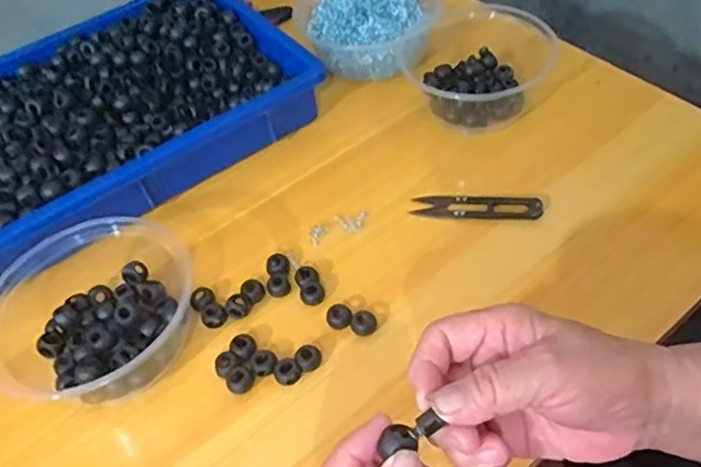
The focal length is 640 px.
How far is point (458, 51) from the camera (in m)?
0.558
